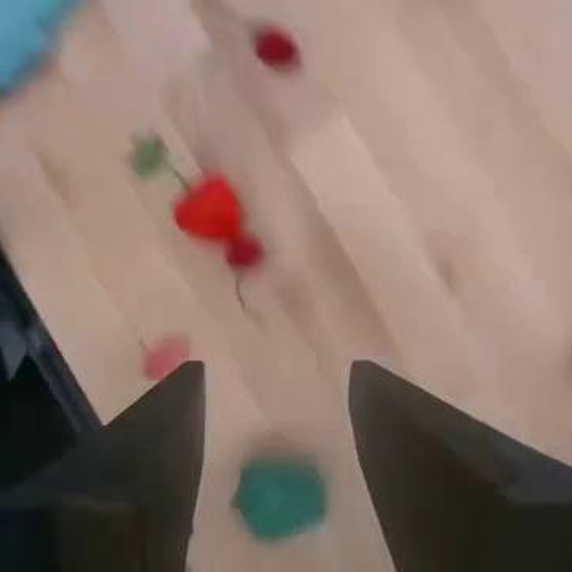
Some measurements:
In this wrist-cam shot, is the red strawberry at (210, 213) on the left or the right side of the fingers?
left

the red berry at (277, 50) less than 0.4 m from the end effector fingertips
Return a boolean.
true

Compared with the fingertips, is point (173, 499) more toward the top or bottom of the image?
bottom

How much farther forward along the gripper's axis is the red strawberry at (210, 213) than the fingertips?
8.0 in

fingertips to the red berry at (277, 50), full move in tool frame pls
0.5 in right, then 3.2 in up, then 9.9 in forward

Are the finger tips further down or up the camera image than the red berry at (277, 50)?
down

